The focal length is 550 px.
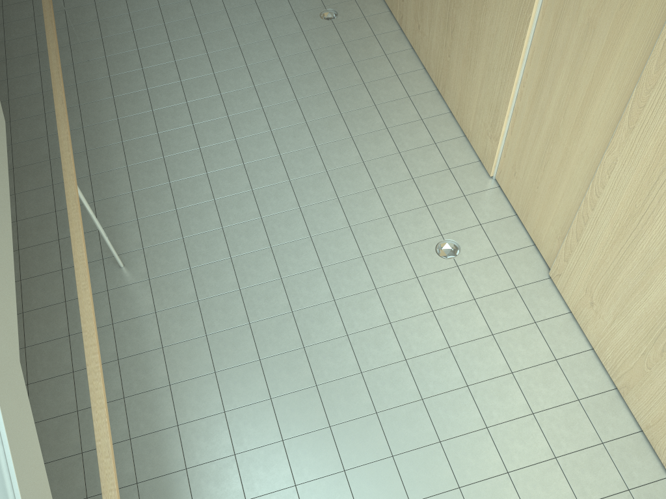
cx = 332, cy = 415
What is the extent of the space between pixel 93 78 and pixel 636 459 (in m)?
5.79

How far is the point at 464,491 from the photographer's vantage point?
3.41 meters

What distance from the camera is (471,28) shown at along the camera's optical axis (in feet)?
13.6

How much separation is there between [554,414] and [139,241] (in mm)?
3392

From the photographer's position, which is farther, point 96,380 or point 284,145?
point 284,145

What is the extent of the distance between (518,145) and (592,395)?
6.26 ft

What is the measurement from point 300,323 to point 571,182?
2.00 meters

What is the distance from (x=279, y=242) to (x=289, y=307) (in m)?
0.63

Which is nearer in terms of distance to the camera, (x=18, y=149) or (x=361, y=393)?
(x=361, y=393)

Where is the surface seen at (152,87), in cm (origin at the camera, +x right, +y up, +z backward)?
(-171, 310, -522)

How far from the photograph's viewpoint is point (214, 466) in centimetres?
356

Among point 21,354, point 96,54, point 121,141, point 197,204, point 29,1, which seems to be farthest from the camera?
point 29,1

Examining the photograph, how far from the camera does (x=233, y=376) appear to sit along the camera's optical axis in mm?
3841

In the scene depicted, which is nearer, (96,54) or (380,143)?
(380,143)

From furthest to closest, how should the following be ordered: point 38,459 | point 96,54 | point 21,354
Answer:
point 96,54, point 21,354, point 38,459

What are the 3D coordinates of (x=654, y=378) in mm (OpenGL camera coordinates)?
(1895, 214, -3256)

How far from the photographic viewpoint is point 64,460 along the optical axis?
3.63 m

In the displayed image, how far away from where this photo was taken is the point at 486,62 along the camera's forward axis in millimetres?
4068

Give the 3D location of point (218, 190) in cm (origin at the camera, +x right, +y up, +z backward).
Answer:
(-96, 187, -461)

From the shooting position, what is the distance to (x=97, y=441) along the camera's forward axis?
8.97ft

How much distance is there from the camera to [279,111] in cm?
499

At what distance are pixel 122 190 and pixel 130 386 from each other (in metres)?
1.92

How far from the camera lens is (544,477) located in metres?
3.43
